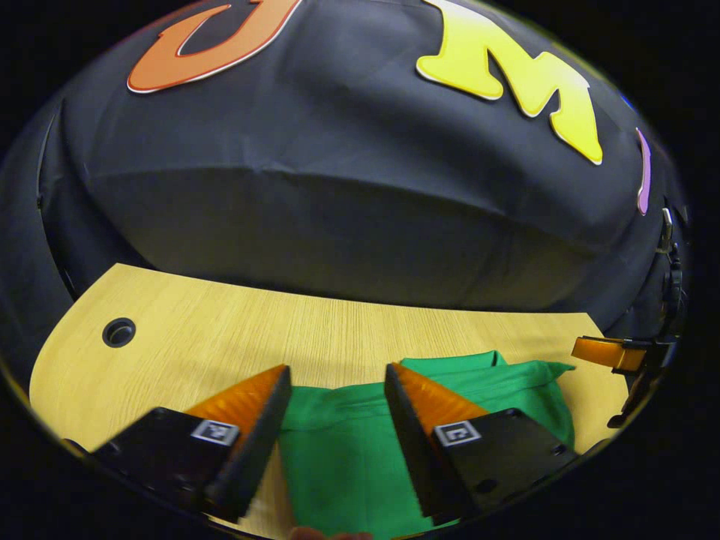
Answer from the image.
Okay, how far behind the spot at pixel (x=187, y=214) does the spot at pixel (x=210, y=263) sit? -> 4.7 cm, approximately.
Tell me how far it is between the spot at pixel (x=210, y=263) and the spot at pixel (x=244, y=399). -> Estimated: 25.8 cm.
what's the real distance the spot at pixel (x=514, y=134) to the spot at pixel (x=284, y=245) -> ~32.8 cm
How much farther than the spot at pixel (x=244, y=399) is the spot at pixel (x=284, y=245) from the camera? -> My estimate is 18.4 cm.
